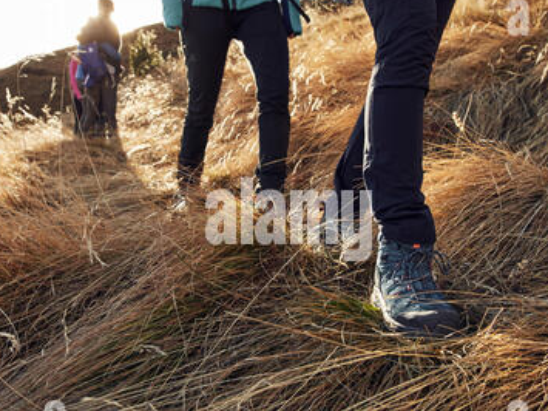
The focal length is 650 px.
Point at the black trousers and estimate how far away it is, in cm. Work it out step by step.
Pixel: (210, 74)
Edges: (233, 11), (263, 189)
Apparent size = √((263 - 233)² + (189 - 11)²) = 181 px
True size ≈ 92.4 cm
Depth = focal length · true size / apparent size = 650 · 92.4 / 181 = 331.8 cm
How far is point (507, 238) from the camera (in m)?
2.662
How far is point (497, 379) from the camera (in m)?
1.943
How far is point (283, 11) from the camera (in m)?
3.398
